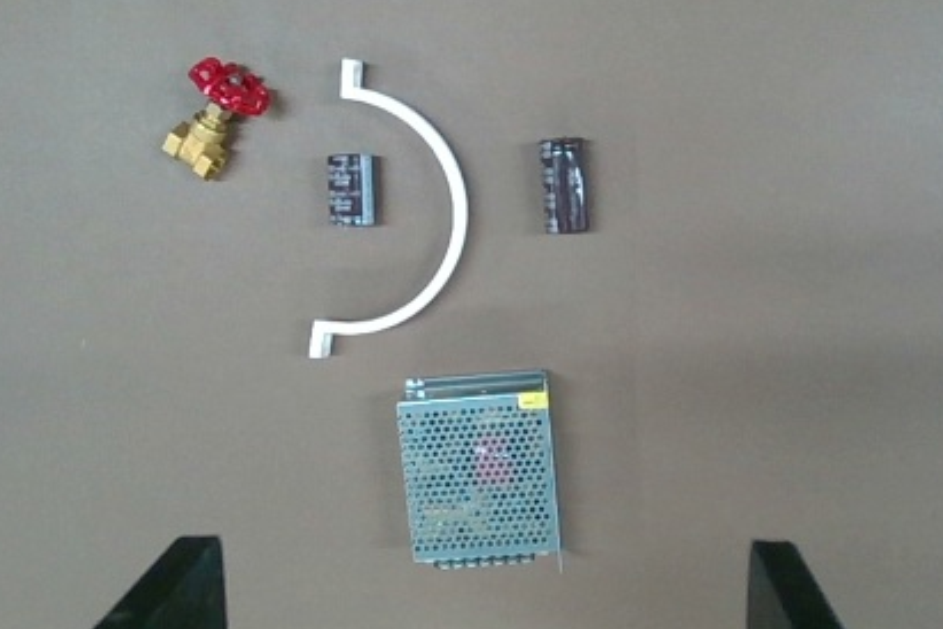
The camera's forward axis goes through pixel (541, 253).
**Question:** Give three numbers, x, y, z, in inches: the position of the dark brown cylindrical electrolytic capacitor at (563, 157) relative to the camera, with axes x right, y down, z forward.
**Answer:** (0.5, -2.4, 22.6)

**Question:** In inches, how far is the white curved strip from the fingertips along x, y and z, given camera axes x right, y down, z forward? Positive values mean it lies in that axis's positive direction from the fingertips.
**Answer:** (-5.3, -0.4, 16.6)

